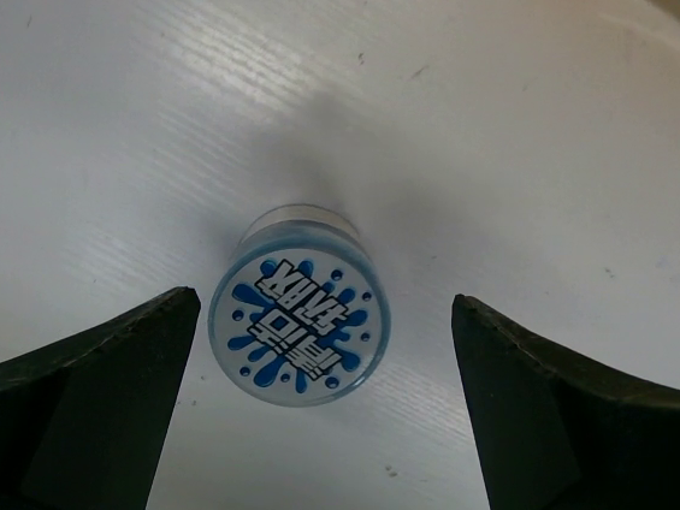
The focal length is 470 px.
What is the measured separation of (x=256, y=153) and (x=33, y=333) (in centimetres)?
14.2

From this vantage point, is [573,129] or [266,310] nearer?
[266,310]

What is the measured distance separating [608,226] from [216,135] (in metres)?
0.198

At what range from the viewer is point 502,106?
0.219 m

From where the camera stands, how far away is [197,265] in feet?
0.747

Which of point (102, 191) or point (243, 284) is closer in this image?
point (243, 284)

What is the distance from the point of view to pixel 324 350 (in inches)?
6.64

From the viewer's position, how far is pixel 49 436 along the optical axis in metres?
0.077

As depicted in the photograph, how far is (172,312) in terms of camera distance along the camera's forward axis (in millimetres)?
132

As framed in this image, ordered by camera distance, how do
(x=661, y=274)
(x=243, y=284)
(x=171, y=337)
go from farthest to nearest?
(x=661, y=274) → (x=243, y=284) → (x=171, y=337)

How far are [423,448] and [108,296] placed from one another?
0.185 metres

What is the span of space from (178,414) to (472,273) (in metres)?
0.169

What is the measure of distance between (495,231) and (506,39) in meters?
0.089

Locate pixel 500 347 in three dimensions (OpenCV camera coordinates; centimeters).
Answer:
(3.5, 2.0, 10.4)

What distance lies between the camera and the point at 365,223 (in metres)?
0.228

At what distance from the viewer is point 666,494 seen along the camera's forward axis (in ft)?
0.187

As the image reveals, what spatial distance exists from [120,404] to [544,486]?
0.086m

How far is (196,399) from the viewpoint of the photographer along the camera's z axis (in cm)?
24.7

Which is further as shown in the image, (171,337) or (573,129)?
(573,129)

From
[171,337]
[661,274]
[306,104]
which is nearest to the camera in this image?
[171,337]

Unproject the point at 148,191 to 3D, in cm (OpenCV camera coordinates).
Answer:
(-8.8, -2.9, 21.7)

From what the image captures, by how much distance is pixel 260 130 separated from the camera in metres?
0.213

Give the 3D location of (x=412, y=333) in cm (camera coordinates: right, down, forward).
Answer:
(3.7, 4.1, 24.6)
